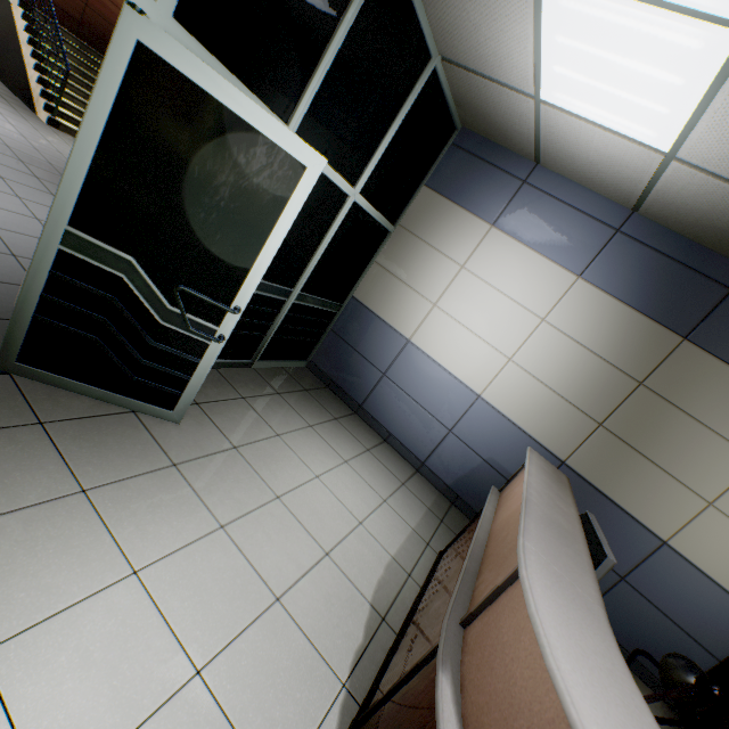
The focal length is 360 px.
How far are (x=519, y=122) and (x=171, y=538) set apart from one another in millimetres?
3993

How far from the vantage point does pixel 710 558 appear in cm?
310

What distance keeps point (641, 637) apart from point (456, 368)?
294 cm

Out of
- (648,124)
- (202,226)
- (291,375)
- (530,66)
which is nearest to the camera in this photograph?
(202,226)

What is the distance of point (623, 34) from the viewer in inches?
72.6

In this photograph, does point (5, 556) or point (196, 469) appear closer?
point (5, 556)

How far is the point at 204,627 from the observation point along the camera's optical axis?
162cm

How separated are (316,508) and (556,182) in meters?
3.71

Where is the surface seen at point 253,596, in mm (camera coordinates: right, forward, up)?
(-567, 1859, -1182)

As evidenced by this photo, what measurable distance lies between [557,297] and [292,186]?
278 centimetres

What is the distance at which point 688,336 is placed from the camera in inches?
124

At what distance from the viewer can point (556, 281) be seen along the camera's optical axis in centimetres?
357

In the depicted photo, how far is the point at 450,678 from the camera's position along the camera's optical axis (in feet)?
3.89

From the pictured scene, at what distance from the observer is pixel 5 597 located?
132cm

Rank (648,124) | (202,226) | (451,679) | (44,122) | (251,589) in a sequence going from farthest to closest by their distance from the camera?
(44,122) > (648,124) > (202,226) > (251,589) > (451,679)

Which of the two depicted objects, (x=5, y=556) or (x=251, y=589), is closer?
(x=5, y=556)

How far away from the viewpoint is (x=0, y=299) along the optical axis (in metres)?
2.56

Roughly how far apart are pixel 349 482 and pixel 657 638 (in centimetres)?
309

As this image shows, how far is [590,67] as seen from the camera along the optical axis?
2.16 metres

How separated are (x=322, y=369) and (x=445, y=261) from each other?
1998 mm

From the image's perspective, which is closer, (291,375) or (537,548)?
(537,548)

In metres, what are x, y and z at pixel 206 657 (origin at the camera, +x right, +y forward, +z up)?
(-0.66, 1.53, -1.23)

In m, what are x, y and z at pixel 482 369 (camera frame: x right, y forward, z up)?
(1.25, 3.87, -0.05)
